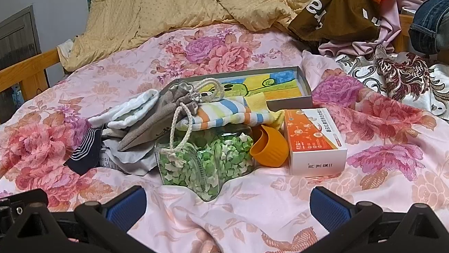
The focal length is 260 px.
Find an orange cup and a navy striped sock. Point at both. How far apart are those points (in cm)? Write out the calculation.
Orange cup: pixel (268, 149), depth ≈ 33.0 cm
Navy striped sock: pixel (85, 151), depth ≈ 37.4 cm
Difference across the image ≈ 28.7 cm
Depth difference = 37.4 − 33.0 = 4.4 cm
Straight-line distance = √(difference across the image² + depth difference²) = √(28.7² + 4.4²) = 29.0 cm
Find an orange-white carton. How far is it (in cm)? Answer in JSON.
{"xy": [316, 140], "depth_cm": 33.0}
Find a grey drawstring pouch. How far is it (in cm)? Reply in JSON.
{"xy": [156, 121], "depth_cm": 33.8}
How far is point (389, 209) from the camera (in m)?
0.213
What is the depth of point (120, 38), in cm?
92.1
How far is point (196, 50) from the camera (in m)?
0.823
